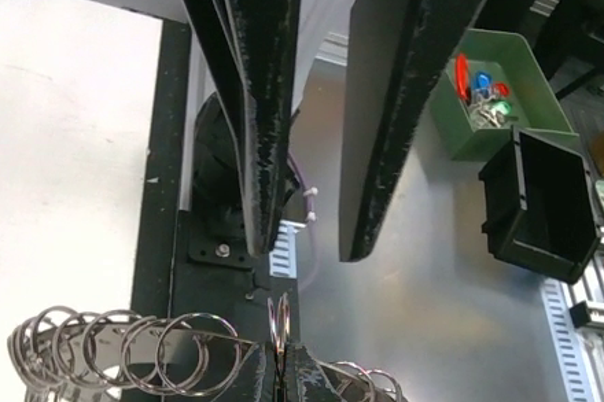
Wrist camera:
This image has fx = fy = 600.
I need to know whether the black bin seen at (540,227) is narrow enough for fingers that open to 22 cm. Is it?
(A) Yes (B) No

A

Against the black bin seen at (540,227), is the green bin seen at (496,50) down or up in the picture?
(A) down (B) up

B

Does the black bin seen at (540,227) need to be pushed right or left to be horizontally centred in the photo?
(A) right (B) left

B

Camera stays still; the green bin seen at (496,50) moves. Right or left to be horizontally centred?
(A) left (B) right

A

